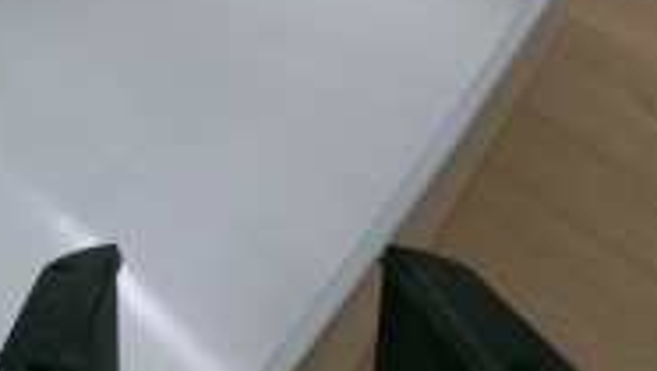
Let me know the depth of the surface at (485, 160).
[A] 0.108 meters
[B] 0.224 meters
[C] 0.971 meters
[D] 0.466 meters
[B] 0.224 meters
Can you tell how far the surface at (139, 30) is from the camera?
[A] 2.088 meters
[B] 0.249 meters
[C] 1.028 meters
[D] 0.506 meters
[B] 0.249 meters
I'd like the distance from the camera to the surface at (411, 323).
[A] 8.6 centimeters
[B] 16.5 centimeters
[A] 8.6 centimeters
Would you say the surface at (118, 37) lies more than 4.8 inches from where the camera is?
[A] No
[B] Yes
[B] Yes
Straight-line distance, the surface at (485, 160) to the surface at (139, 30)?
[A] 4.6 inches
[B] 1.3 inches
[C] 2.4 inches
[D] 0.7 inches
[A] 4.6 inches
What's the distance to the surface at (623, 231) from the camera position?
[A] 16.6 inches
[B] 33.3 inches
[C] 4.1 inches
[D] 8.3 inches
[D] 8.3 inches
